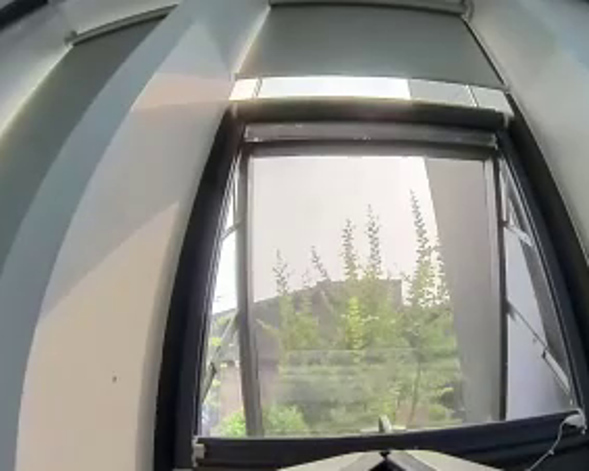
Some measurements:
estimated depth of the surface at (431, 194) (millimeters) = 791
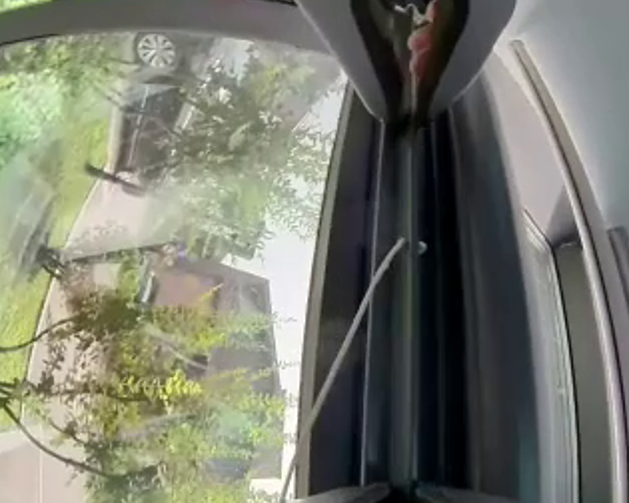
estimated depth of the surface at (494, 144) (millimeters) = 149
